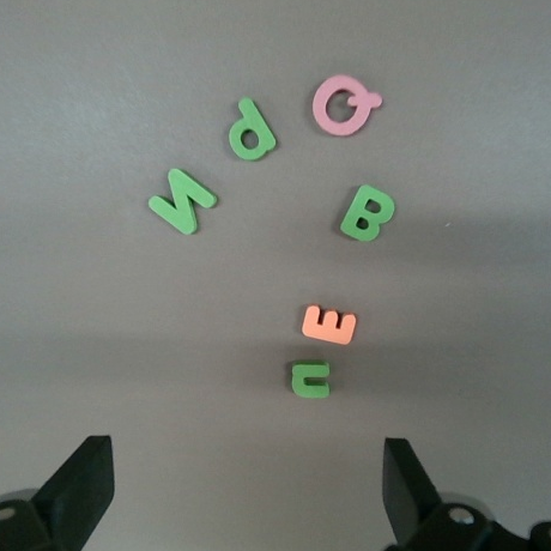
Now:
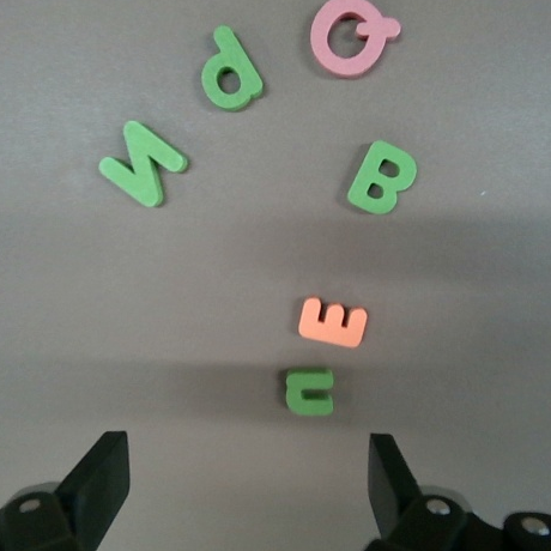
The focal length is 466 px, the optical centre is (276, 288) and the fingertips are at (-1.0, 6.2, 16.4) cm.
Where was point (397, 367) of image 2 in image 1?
[381, 359]
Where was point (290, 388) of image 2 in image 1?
[295, 376]
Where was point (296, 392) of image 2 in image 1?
[300, 379]
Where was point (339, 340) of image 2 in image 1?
[334, 339]
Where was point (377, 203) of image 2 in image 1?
[364, 232]
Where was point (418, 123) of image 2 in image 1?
[396, 171]
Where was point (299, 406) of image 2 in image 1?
[302, 391]
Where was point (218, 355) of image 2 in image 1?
[237, 348]
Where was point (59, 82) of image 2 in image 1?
[118, 137]
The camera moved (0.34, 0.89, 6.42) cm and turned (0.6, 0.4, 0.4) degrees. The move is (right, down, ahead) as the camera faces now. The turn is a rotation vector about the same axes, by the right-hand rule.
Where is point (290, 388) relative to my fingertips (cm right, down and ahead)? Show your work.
Match in image 1: (295, 376)
Lens distortion: small
With the camera's turn undone = (295, 376) rotated by (-0.6, -0.4, -0.4) degrees = (292, 381)
Parallax in y = 381 - 388 = -7 px, too small to triangulate
Depth ~ 23.9 cm
Right of the camera = (x - centre x) * depth / focal length = (290 - 276) * 23.9 / 466 = 0.7 cm
Down from the camera = (y - centre y) * depth / focal length = (388 - 288) * 23.9 / 466 = 5.1 cm
From the fingertips = (right, down, depth) - fingertips = (0.7, 5.1, 23.9) - (-1.0, 6.2, 16.4) = (1.7, -1.1, 7.5) cm
Between the fingers? no
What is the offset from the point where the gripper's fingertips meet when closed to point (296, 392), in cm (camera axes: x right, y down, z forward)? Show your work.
Match in image 1: (300, 379)
Lens distortion: small
With the camera's turn undone = (300, 379) rotated by (-0.6, -0.4, -0.4) degrees = (297, 384)
Parallax in y = 384 - 392 = -8 px, too small to triangulate
Depth ~ 23.9 cm
Right of the camera = (x - centre x) * depth / focal length = (296 - 276) * 23.9 / 466 = 1.0 cm
Down from the camera = (y - centre y) * depth / focal length = (392 - 288) * 23.9 / 466 = 5.3 cm
From the fingertips = (right, down, depth) - fingertips = (1.0, 5.3, 23.9) - (-1.0, 6.2, 16.4) = (2.0, -0.9, 7.5) cm
Between the fingers? no
